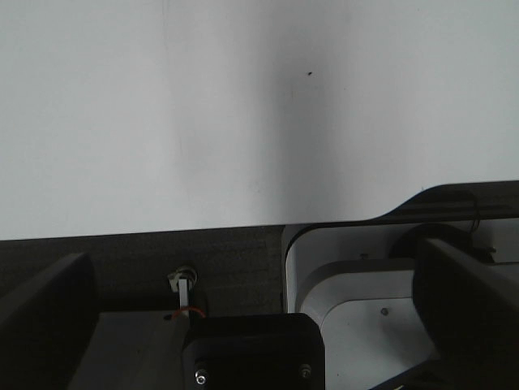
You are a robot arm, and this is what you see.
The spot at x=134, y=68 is 0.000 meters above the table.
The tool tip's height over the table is 0.175 meters.
